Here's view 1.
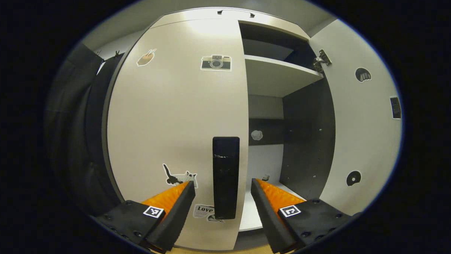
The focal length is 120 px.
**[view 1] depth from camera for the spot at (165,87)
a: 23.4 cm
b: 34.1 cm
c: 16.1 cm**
c

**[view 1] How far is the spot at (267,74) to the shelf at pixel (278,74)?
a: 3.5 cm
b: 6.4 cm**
a

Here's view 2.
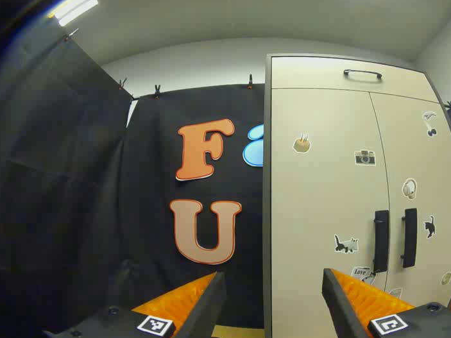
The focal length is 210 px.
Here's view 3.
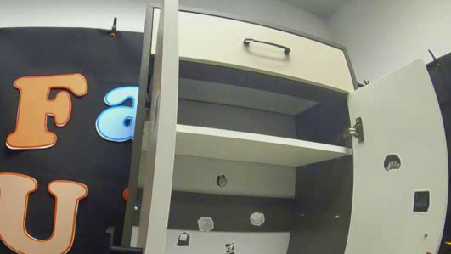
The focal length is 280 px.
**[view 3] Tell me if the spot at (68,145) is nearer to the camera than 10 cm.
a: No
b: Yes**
a

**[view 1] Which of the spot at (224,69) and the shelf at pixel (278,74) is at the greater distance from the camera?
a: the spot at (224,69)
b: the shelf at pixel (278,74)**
b

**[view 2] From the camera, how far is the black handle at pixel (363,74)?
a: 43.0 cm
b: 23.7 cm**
a

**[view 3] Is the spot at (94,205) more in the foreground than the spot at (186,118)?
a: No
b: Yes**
b

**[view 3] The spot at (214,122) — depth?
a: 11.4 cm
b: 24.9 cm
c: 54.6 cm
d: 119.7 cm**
b

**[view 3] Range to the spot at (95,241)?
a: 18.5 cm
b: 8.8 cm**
a

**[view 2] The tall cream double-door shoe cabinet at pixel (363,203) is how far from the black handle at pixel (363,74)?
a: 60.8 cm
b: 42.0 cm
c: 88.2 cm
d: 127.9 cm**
b

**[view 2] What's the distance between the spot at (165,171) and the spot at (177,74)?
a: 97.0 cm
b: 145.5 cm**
b

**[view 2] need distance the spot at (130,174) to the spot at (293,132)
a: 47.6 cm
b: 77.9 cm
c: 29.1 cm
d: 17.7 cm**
b

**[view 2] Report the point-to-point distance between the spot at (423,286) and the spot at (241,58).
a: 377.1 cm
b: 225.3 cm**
b

